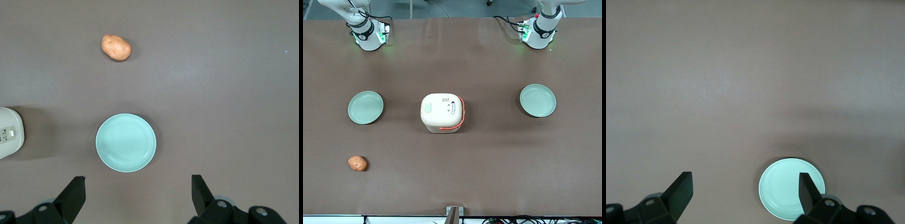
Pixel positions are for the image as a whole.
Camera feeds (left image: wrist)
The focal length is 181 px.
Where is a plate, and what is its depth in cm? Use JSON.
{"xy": [125, 142], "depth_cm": 61.0}
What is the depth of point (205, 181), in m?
0.632
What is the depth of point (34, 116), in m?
0.607
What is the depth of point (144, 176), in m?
0.630
